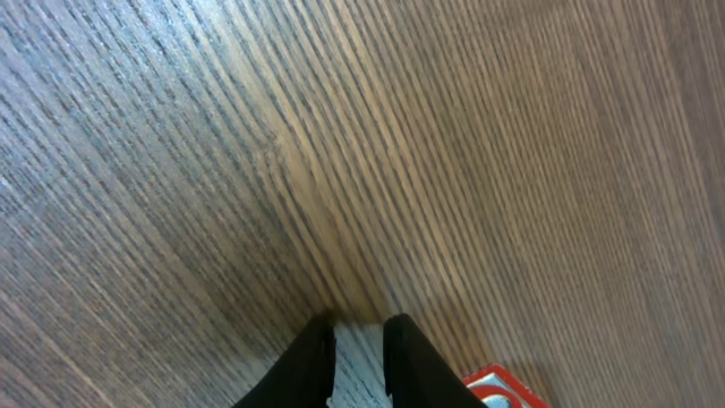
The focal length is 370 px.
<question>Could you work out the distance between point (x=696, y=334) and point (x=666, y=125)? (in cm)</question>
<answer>8.9 cm</answer>
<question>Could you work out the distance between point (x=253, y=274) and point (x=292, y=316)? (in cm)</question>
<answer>1.6 cm</answer>
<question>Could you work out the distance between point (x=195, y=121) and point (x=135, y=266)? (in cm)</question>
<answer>3.6 cm</answer>
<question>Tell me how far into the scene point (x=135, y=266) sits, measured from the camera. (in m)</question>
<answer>0.083 m</answer>
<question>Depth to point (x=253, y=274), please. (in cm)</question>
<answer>9.2 cm</answer>
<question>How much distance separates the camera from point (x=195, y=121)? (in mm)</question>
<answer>83 mm</answer>
